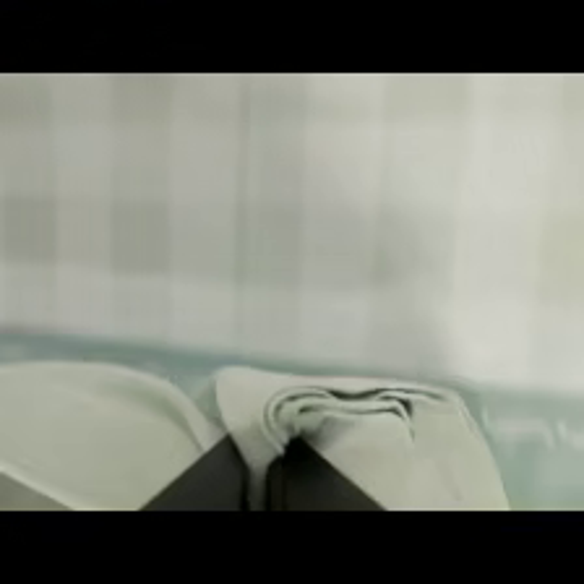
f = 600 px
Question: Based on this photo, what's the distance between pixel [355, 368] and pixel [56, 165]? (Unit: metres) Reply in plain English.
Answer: distance from pixel [355, 368] to pixel [56, 165] is roughly 0.217 metres

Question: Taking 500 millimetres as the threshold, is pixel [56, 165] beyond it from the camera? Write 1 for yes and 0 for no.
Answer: 0

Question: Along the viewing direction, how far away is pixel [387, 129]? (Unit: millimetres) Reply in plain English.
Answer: The range from the camera to pixel [387, 129] is 301 millimetres.

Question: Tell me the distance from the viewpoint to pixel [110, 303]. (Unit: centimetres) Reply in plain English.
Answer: Pixel [110, 303] is at a depth of 36.7 centimetres.

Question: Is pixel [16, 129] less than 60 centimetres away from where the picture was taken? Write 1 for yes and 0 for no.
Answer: 1

